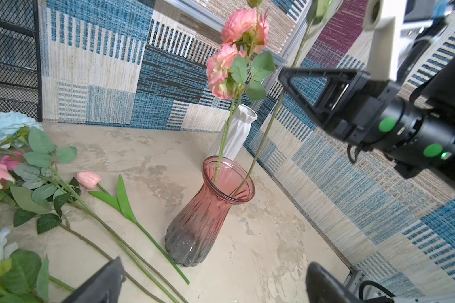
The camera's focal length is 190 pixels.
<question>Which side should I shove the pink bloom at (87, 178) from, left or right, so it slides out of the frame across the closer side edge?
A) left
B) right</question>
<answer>B) right</answer>
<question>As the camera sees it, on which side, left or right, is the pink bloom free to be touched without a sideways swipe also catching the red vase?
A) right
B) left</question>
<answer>B) left</answer>
